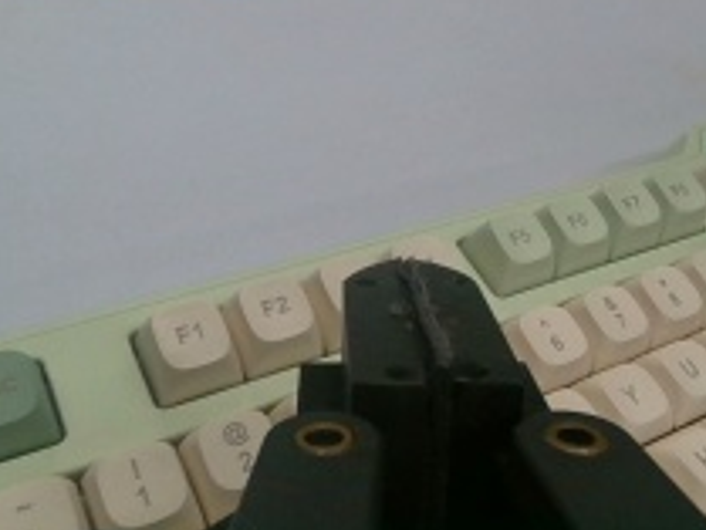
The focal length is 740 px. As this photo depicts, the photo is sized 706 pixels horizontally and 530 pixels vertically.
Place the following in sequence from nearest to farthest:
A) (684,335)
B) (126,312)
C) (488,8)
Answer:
(126,312) < (684,335) < (488,8)

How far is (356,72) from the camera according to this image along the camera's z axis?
0.983 ft

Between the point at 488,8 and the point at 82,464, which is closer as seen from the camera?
the point at 82,464

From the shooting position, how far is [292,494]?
0.210ft

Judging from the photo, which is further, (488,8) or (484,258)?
(488,8)

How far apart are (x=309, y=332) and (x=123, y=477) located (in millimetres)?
48

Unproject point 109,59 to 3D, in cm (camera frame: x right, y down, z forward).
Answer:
(-9.2, -7.7, 27.9)

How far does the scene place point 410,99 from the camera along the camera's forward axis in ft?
0.96

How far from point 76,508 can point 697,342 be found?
141 millimetres

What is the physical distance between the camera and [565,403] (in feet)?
0.51

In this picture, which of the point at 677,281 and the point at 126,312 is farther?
the point at 677,281

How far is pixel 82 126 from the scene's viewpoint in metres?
0.25

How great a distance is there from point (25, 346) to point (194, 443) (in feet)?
0.14

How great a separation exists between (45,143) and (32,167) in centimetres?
1.2

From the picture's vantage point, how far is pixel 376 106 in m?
0.28

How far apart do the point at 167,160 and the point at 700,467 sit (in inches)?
7.06

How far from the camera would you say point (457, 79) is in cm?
30.8

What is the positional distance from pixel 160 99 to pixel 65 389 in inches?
5.92

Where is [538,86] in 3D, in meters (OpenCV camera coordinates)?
(0.077, -0.075, 0.315)

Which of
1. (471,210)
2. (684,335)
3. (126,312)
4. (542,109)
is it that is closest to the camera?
(126,312)

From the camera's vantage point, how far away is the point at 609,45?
1.155ft

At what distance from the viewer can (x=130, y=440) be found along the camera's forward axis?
0.14 metres

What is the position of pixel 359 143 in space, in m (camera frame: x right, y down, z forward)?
(0.002, -0.043, 0.266)
